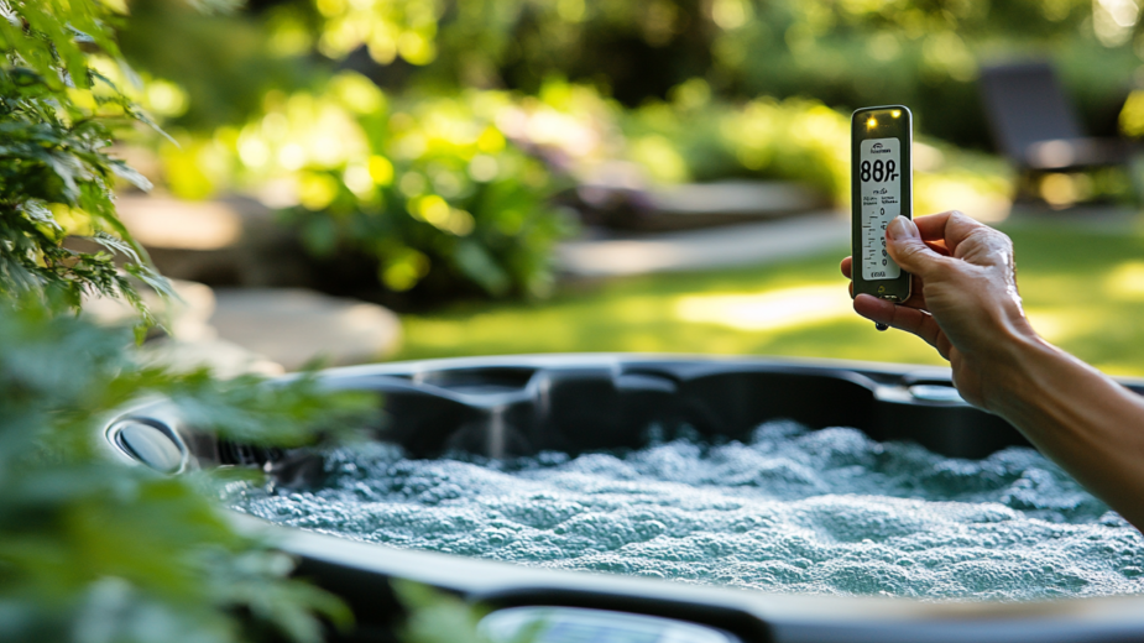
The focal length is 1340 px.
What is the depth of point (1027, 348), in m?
0.879
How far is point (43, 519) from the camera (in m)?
0.710
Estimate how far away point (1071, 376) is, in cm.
86.8
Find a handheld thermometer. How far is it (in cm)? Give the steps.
Pixel: (881, 198)
Opposite edges: (878, 296), (881, 106)
Apparent size = √((881 − 878)² + (296 − 106)²) = 190 px
Real size ≈ 14.0 cm
Distance from the camera = focal length × real size ÷ apparent size = 1340 × 14.0 ÷ 190 = 98.7 cm
